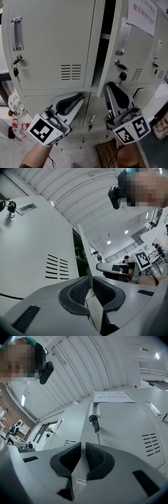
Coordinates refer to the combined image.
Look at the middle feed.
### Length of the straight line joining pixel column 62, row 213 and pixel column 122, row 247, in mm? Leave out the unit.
6473

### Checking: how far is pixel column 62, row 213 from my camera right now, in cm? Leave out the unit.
107.7

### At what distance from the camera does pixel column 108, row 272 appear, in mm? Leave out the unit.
144

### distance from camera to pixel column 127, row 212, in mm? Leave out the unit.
1051

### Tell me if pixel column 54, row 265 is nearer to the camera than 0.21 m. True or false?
true

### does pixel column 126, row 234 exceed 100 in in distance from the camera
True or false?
true

